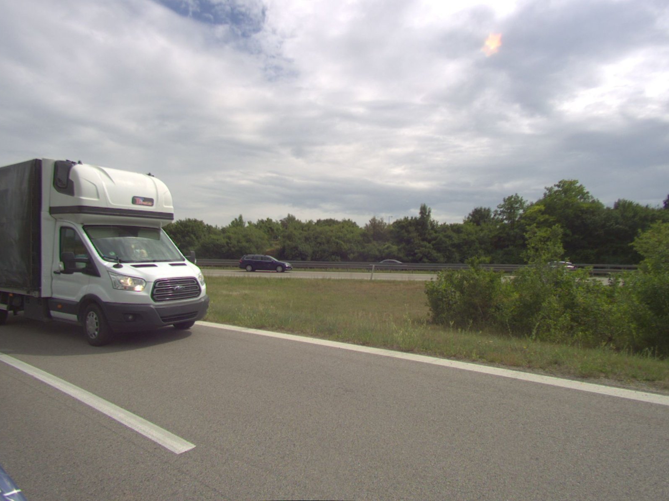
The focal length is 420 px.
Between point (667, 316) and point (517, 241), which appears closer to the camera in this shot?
point (667, 316)

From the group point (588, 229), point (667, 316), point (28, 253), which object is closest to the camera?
point (28, 253)

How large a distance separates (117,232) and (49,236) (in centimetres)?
115

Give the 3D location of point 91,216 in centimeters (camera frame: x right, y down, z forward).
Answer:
(-439, -59, 729)

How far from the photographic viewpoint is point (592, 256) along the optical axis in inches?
2189

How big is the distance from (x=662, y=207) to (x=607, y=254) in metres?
10.7

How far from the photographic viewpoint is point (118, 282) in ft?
22.5

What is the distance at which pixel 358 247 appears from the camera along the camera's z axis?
6004cm

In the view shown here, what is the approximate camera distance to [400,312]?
57.2 ft

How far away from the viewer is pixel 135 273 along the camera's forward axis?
6.87 m

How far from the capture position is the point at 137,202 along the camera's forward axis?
8086 millimetres

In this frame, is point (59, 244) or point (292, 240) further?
point (292, 240)

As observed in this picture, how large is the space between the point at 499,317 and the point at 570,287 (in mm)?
2334

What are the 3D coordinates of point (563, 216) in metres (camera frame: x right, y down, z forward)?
(30.52, -4.43, 57.69)

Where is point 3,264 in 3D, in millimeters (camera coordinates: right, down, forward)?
(-6451, 262, 7744)

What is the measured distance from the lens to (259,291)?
22128 millimetres

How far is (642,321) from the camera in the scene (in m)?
10.4

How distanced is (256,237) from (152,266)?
56.2m

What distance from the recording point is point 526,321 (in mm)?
12397

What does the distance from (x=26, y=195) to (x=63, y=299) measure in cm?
216

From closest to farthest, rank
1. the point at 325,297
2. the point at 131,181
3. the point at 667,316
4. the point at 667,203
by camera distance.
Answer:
the point at 131,181 → the point at 667,316 → the point at 325,297 → the point at 667,203

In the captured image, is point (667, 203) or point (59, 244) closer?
point (59, 244)

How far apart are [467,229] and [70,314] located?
193 feet
